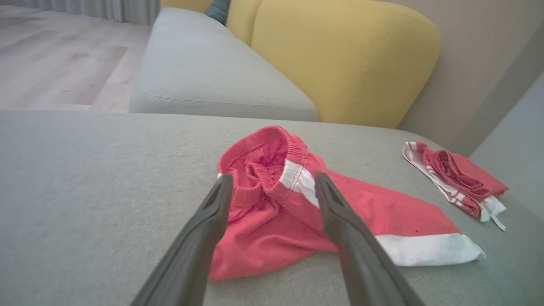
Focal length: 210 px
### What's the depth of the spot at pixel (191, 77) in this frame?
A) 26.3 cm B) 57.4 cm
B)

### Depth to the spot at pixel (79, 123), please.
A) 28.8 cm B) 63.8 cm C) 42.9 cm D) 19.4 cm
A)

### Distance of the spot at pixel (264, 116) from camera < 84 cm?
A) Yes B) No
A)

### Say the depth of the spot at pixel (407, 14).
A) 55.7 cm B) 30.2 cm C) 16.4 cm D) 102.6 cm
A)

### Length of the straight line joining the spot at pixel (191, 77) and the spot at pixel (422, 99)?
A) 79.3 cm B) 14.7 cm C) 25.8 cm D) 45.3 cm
A)

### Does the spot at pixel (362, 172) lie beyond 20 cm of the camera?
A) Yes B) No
A)

